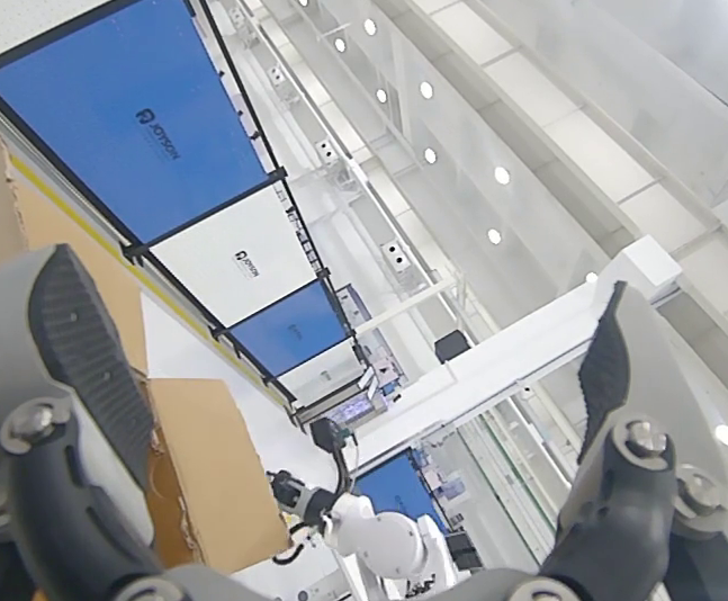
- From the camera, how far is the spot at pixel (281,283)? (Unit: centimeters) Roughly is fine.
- ~472 centimeters
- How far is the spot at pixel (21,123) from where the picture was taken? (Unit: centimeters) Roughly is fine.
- ~248 centimeters
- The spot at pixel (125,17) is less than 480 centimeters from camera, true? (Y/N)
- Y
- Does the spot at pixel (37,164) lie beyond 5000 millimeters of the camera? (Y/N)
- N
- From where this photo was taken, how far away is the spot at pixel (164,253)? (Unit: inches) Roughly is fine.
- ~145 inches
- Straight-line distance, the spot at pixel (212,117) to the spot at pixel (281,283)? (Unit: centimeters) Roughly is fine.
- ~195 centimeters
